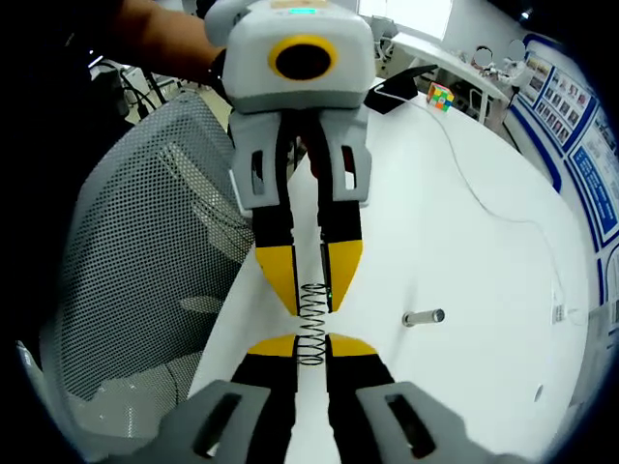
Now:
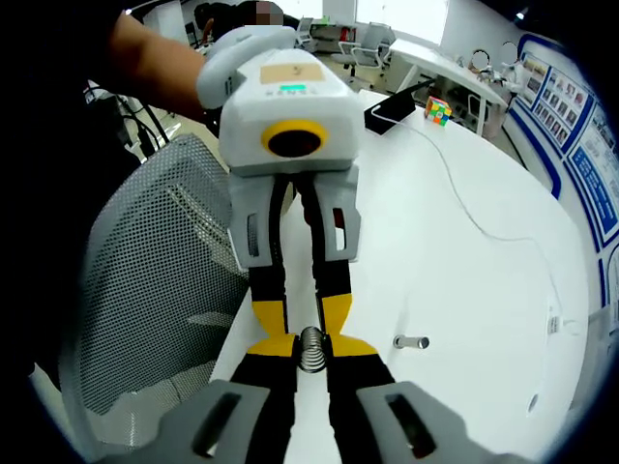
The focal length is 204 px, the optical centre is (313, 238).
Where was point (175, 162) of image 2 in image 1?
[174, 119]
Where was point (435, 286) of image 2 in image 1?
[444, 262]
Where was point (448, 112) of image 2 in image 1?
[450, 98]
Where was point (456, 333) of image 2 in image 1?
[466, 313]
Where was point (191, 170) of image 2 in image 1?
[191, 128]
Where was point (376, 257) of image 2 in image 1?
[383, 229]
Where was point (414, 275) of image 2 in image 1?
[422, 248]
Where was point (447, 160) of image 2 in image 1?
[450, 142]
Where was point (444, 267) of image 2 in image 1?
[451, 243]
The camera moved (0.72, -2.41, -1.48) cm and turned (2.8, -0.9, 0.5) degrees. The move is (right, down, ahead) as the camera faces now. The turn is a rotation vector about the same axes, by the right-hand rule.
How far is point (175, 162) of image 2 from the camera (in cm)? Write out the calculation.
In image 1: (174, 119)
Lens distortion: too large to triangulate
Depth by eye ≈ 14.1 cm
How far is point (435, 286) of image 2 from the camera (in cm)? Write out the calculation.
In image 1: (444, 262)
Lens distortion: too large to triangulate
Depth by eye ≈ 22.4 cm
